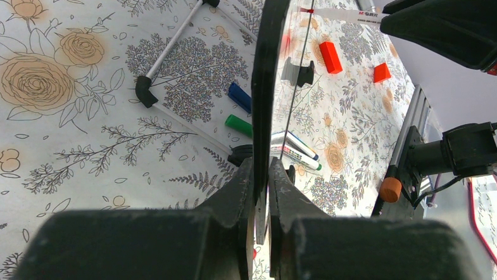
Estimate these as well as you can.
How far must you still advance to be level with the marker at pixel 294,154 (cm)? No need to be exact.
It's 10 cm.
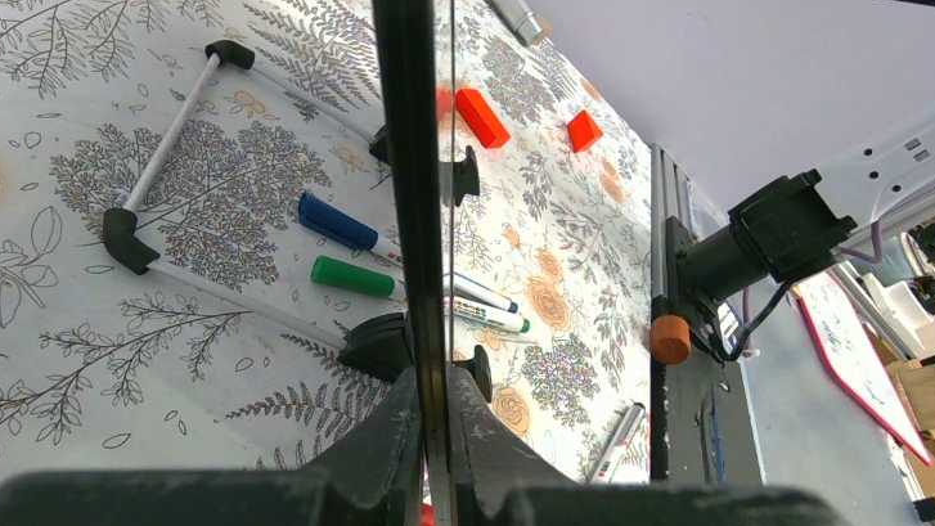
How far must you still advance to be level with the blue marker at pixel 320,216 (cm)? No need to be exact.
It's 12 cm.
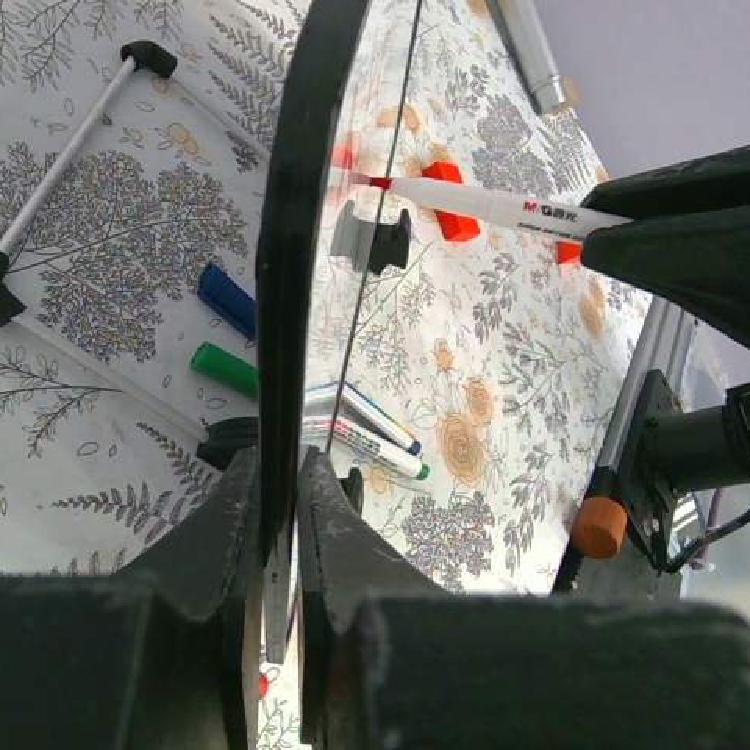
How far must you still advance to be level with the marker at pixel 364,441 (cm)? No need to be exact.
It's 10 cm.
